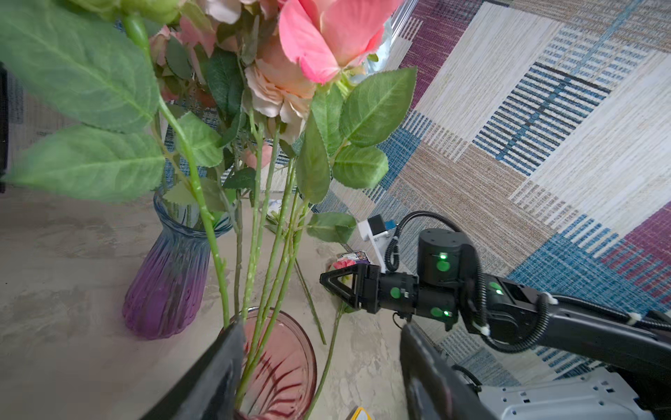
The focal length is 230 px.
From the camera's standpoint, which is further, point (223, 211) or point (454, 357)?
point (454, 357)

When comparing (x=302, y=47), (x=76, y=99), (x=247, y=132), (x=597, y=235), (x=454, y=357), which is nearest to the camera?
(x=76, y=99)

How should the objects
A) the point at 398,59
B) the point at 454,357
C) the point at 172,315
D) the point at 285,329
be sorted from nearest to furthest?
the point at 285,329, the point at 172,315, the point at 454,357, the point at 398,59

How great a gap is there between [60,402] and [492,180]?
35.04 inches

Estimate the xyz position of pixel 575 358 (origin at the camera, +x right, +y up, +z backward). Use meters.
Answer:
(0.592, -0.338, -0.548)

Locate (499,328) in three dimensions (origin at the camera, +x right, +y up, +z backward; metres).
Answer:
(0.232, -0.153, -0.306)

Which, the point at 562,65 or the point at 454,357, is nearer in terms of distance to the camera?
the point at 562,65

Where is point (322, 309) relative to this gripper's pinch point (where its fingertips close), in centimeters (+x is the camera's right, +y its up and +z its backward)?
(0.0, -19.7, -49.1)

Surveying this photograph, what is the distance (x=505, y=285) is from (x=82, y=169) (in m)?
0.466

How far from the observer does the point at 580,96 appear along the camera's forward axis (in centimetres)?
53.1

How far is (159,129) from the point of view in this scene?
0.429 feet

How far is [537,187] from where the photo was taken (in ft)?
1.902

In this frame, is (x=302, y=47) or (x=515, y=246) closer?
(x=302, y=47)

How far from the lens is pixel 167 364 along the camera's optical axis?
347 mm

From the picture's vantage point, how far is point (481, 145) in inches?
25.60

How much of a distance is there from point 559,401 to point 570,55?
660mm

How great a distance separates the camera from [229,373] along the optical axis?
0.240ft

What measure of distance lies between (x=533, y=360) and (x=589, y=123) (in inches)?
21.47

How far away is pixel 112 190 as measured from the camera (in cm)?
10.7

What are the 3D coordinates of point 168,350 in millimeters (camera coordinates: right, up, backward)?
(-236, -213, -361)

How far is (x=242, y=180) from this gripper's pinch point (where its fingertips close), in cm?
12.5

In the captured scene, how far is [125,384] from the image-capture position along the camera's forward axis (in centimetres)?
30.9

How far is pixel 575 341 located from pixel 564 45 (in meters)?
0.610

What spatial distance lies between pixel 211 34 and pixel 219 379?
0.665ft

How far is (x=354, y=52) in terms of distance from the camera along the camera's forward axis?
0.139 m

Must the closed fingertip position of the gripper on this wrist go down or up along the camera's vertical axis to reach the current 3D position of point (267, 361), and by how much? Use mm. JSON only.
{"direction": "down", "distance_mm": 112}

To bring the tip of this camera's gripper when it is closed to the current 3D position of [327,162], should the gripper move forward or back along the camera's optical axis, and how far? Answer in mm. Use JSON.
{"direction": "forward", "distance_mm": 67}
